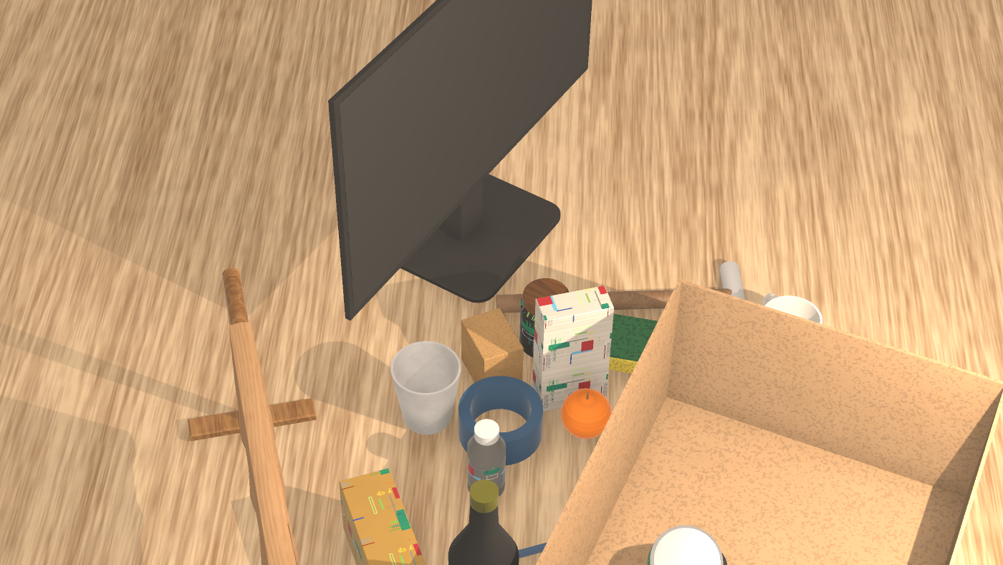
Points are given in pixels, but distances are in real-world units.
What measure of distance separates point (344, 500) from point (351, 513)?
0.030 metres

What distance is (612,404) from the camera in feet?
7.411

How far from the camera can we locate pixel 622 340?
229.0cm

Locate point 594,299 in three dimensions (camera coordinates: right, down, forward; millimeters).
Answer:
(114, 21, 2144)

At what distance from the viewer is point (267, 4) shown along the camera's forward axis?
281.2cm

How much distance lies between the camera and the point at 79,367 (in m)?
2.290

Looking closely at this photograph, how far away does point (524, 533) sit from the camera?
2.120 m

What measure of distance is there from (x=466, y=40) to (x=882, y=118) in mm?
777

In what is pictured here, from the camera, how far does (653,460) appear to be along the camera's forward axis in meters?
2.194

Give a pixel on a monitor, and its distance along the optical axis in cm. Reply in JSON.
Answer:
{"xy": [448, 142], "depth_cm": 224.9}

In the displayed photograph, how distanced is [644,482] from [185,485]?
56.7 cm

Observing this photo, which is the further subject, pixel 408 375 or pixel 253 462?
pixel 408 375

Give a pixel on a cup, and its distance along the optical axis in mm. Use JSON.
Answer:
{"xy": [426, 377], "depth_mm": 2236}

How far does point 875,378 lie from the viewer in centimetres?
208.2

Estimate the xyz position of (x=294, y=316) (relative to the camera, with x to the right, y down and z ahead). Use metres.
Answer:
(-0.278, 0.046, 2.355)

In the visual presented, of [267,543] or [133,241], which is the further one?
[133,241]

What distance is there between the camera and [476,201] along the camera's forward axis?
2.431 meters

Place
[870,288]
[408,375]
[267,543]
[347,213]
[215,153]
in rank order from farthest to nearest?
[215,153]
[870,288]
[408,375]
[347,213]
[267,543]

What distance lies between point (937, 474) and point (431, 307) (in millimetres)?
696
